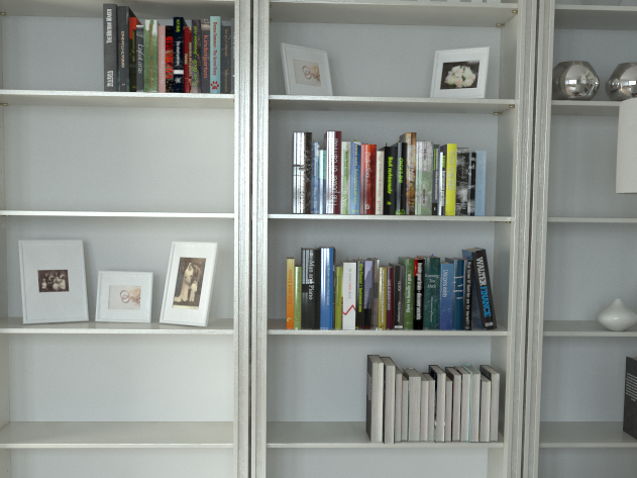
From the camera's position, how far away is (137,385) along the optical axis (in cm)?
346

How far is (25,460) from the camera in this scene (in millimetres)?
3451

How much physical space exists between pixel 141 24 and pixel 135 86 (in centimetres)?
26

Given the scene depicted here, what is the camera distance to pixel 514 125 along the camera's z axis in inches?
124

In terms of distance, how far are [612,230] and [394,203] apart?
3.12 ft

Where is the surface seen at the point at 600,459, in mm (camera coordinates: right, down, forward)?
(1136, 887, 3555)

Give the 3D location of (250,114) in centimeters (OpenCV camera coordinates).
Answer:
(-24, -43, 316)

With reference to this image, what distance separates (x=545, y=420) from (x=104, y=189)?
1953 millimetres

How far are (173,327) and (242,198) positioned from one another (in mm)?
528

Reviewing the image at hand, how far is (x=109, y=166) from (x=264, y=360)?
3.22ft

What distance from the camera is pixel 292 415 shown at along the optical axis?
349 centimetres

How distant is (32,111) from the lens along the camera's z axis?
11.2 ft

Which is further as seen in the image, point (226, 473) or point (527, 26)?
point (226, 473)

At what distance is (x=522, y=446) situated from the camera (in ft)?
10.4

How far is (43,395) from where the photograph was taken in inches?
136

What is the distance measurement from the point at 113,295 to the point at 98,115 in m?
0.68

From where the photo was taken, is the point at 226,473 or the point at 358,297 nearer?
the point at 358,297

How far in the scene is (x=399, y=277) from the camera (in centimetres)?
320

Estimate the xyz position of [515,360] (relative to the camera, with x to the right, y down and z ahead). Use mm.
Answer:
(697, 429, 3145)

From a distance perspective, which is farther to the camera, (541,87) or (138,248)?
(138,248)

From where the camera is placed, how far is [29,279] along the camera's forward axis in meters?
3.24
